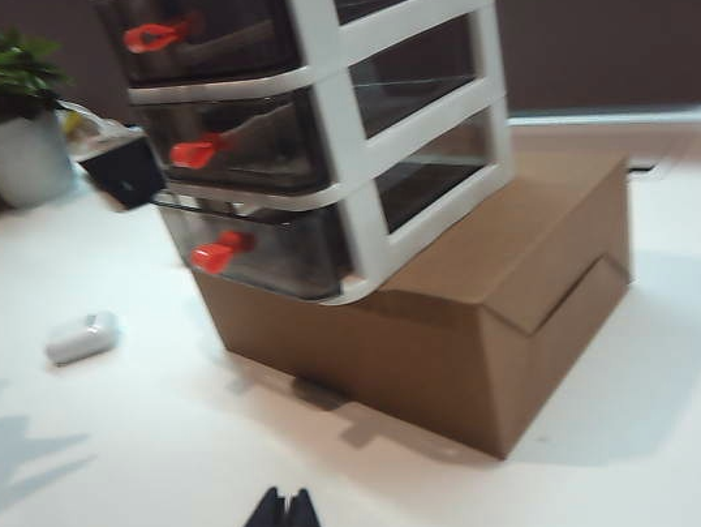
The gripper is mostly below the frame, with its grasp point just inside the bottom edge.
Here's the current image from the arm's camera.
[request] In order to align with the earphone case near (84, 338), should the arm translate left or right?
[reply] Left.
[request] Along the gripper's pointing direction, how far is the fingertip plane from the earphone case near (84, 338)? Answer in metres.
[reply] About 0.321 metres.
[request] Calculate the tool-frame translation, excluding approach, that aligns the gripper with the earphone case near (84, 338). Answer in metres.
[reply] 0.209 metres to the left / 0.209 metres down.
